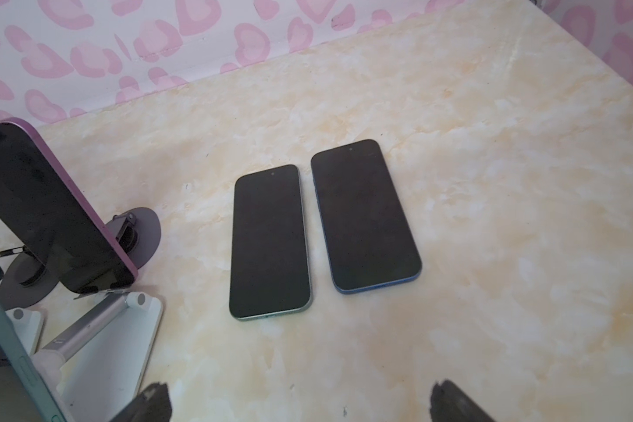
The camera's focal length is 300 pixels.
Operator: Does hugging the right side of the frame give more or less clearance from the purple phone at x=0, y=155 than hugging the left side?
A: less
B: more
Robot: B
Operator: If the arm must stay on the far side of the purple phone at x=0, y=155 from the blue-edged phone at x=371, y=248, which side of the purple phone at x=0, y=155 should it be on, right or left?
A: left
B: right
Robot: A
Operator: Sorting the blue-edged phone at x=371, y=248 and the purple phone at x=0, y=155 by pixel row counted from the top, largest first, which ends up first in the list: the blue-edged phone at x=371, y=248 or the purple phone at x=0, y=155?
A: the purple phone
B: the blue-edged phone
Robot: B
